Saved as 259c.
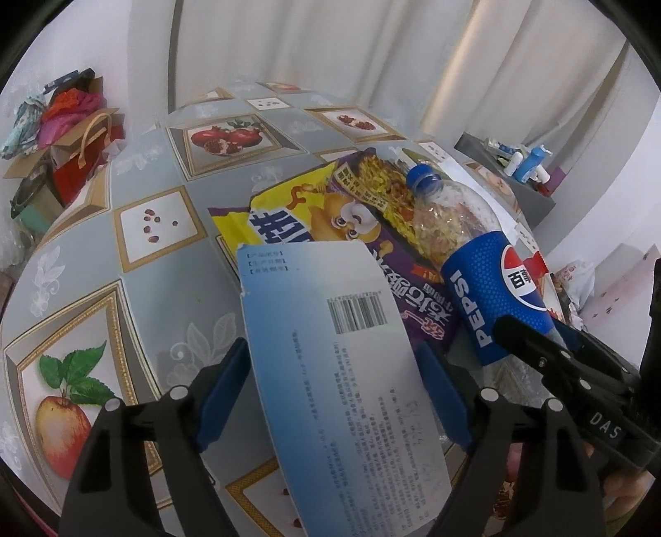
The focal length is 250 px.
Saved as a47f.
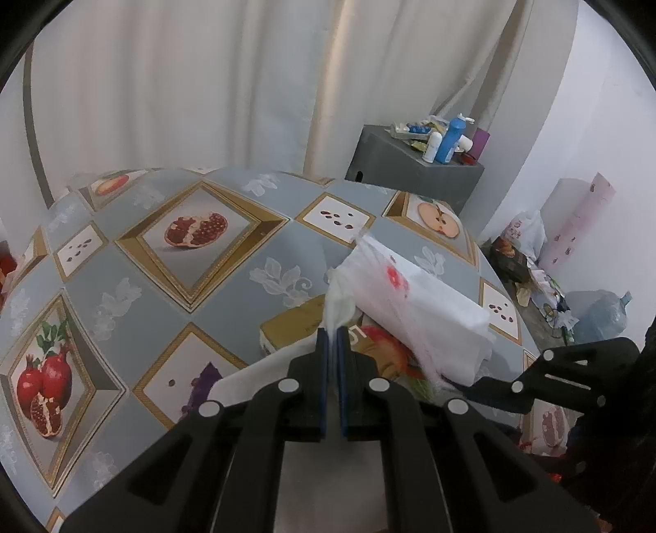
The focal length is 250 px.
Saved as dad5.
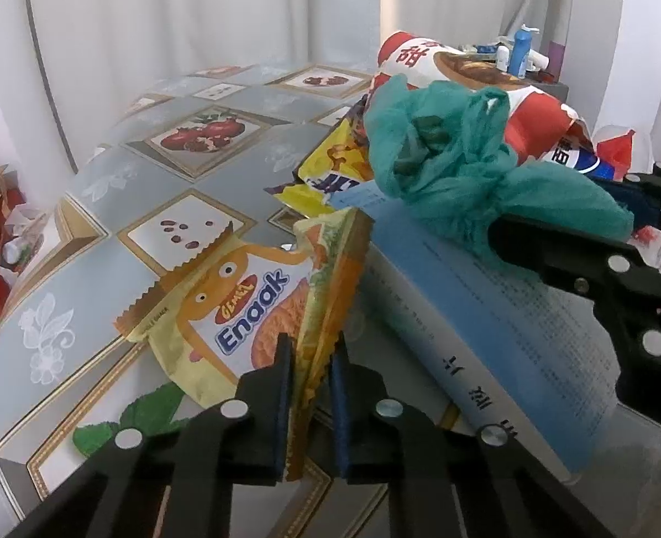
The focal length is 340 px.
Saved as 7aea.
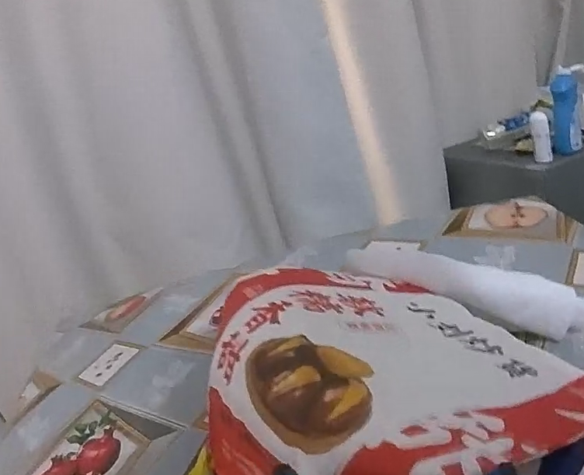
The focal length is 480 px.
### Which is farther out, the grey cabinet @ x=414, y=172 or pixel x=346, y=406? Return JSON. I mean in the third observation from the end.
{"answer": "grey cabinet @ x=414, y=172"}

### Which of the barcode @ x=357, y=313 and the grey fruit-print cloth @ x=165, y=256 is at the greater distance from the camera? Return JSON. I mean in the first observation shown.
{"answer": "grey fruit-print cloth"}

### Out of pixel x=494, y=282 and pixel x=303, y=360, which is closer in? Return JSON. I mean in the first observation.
{"answer": "pixel x=303, y=360"}

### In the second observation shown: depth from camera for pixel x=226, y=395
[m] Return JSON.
{"answer_m": 0.103}

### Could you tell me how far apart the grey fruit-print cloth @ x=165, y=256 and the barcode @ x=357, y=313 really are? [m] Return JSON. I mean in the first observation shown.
{"answer_m": 0.131}

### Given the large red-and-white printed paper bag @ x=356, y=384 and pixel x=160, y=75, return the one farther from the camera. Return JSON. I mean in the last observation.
{"answer": "pixel x=160, y=75"}

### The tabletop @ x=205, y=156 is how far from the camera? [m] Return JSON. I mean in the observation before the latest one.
{"answer_m": 0.266}

